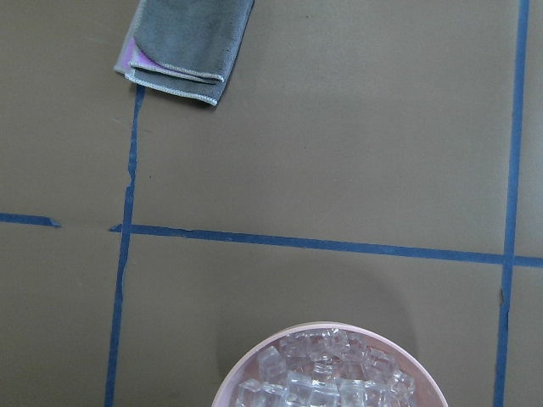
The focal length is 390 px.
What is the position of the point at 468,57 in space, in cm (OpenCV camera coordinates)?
(20.8, -15.4, 41.5)

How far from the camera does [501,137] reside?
409 millimetres

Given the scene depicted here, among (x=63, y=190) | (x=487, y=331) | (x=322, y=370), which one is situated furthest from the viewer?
(x=63, y=190)

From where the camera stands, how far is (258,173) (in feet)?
1.384

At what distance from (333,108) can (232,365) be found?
0.961 feet

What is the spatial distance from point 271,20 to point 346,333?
1.096 feet

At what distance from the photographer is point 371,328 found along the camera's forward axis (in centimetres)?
40.7

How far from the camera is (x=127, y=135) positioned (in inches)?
16.98

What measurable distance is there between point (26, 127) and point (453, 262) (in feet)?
1.595

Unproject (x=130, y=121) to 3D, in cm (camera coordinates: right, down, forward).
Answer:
(-15.7, -8.9, 43.2)

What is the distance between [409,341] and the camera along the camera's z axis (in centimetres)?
40.5

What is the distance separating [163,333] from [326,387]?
18.0 centimetres

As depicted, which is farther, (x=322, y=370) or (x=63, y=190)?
(x=63, y=190)

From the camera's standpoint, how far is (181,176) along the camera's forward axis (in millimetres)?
426

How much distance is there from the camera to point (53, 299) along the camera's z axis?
428 mm

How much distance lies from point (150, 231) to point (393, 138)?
0.279 meters

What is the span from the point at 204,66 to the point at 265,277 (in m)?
0.233

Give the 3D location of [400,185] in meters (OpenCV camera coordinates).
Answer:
(0.135, -0.018, 0.413)

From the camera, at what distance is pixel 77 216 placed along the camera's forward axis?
0.430m

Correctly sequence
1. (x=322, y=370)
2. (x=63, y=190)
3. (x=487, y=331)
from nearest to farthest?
(x=322, y=370) → (x=487, y=331) → (x=63, y=190)

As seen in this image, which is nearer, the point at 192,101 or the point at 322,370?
the point at 322,370

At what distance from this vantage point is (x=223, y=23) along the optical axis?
16.36 inches

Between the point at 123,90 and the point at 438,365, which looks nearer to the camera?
the point at 438,365
